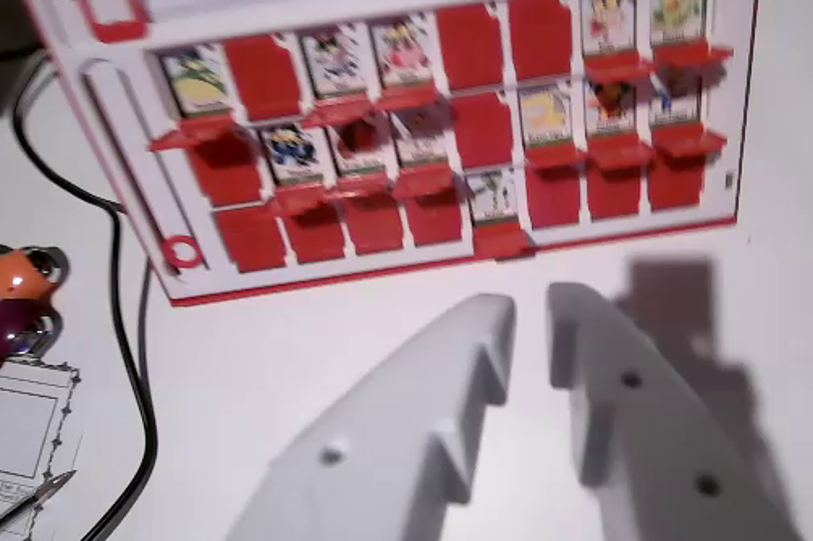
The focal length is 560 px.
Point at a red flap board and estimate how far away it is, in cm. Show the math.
Location: (469, 31)
Edge pixels: (465, 5), (477, 86)
Apparent size = sqrt((477 - 465)^2 + (86 - 5)^2) = 82 px
Physical size ≈ 3.4 cm
Distance = focal length * physical size / apparent size = 560 * 3.4 / 82 = 23.2 cm
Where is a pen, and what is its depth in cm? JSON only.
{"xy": [52, 486], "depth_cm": 28.5}
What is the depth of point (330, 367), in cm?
29.5
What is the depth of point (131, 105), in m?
0.251
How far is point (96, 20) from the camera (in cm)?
23.4
